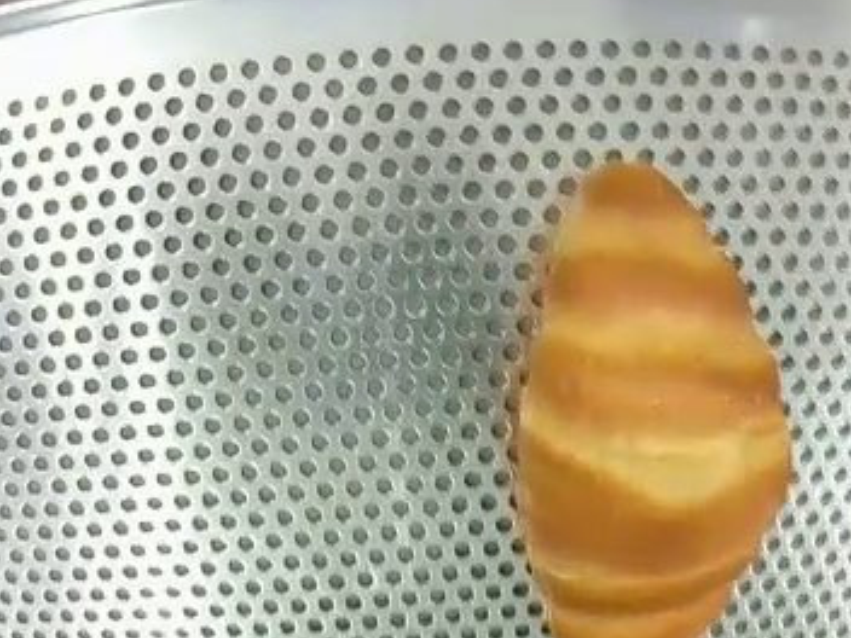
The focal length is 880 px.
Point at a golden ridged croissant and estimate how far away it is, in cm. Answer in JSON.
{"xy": [653, 438], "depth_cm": 18.8}
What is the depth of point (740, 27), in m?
0.203
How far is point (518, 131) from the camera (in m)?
0.209
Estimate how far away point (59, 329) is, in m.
0.216
